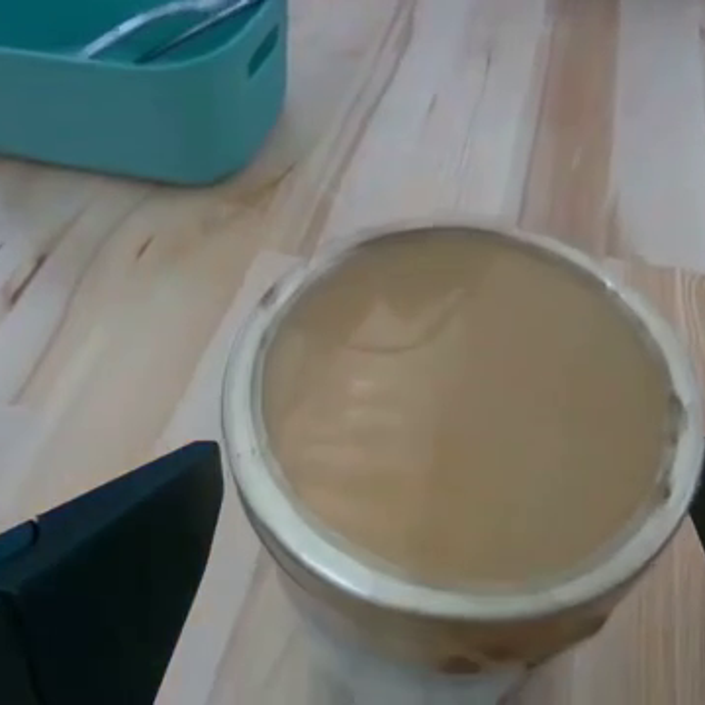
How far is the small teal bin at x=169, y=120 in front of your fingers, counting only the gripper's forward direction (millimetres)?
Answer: About 153mm.
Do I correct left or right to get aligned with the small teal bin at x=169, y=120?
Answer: Left.
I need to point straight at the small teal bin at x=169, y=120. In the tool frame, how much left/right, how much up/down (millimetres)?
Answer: 98mm to the left, 58mm up.
